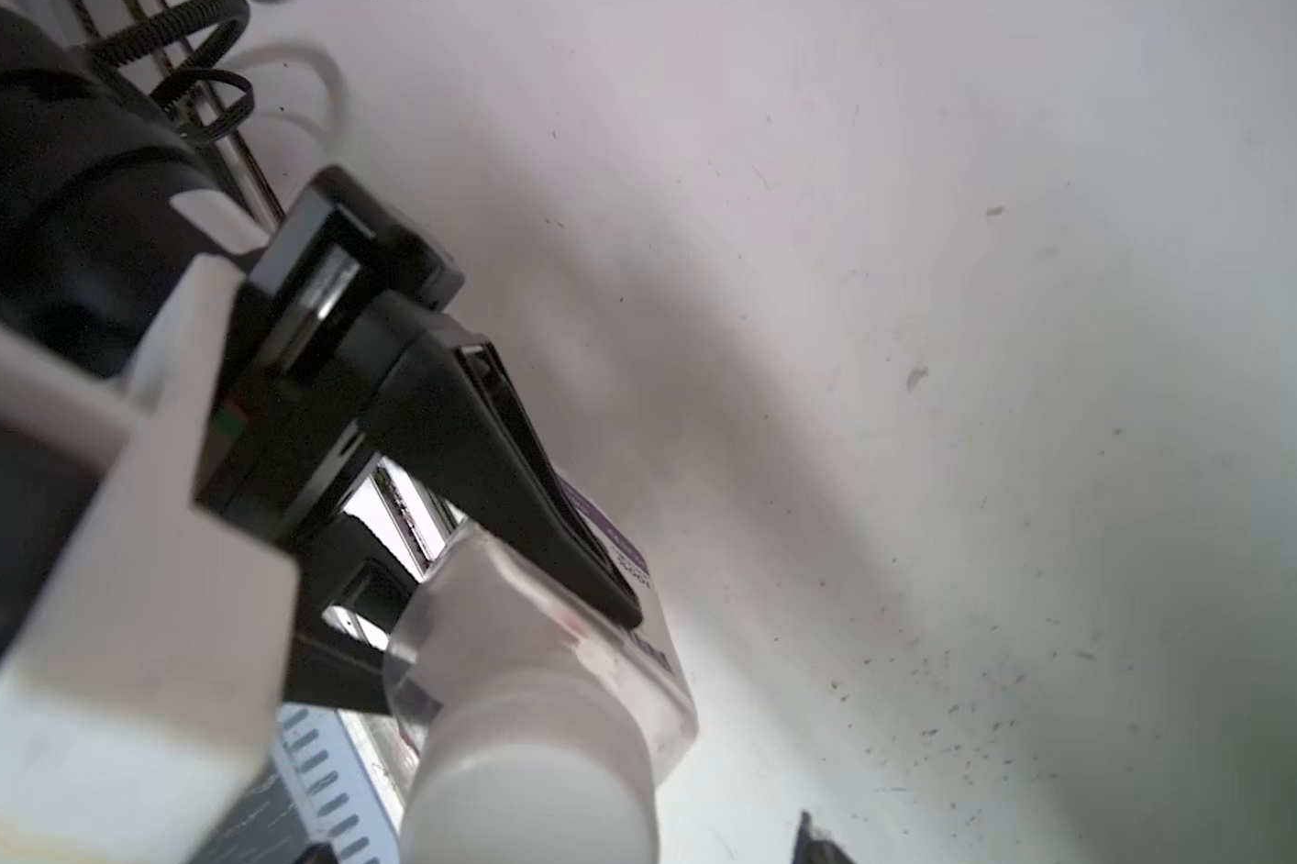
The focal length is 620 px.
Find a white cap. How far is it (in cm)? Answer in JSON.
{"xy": [530, 807], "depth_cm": 8.7}
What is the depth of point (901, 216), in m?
0.289
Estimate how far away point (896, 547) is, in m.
0.278
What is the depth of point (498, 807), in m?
0.087
